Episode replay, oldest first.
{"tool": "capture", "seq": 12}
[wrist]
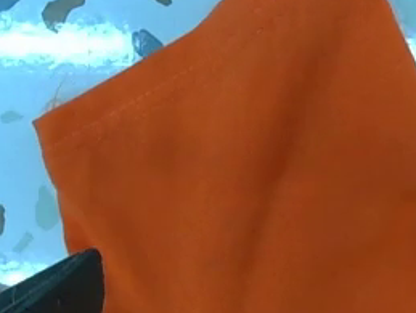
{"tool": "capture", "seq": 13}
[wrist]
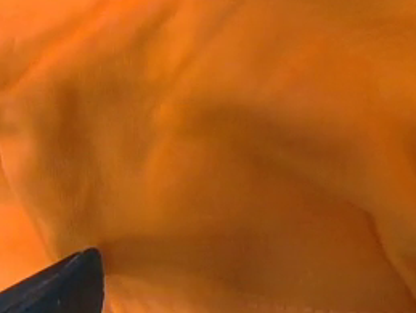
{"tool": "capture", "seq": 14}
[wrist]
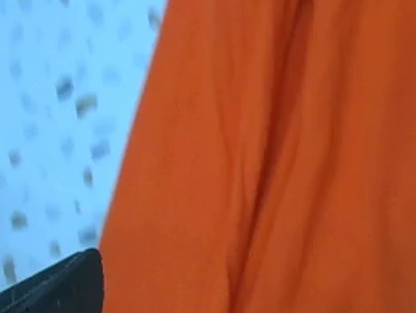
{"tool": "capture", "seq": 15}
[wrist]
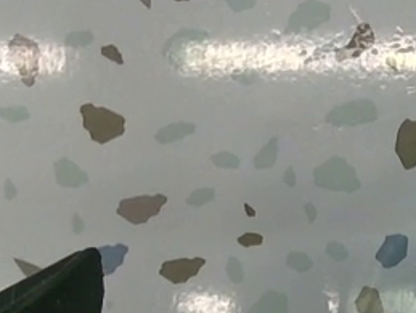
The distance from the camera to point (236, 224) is 265mm.
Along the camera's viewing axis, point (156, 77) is 267mm out.
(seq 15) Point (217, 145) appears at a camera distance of 265mm.
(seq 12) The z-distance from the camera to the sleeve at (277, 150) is 228mm.
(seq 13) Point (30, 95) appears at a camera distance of 149mm.
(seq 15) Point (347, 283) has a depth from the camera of 261mm.
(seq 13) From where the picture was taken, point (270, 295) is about 147mm away.
